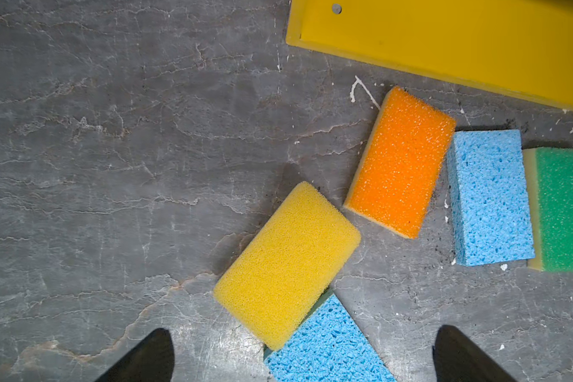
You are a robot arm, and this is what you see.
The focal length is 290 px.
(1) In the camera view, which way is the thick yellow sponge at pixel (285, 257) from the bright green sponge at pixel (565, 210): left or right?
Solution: left
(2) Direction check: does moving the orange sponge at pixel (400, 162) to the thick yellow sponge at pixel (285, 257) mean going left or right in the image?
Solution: left
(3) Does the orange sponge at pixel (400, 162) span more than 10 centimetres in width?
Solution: no
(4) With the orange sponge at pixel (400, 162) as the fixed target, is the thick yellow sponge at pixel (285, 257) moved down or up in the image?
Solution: up
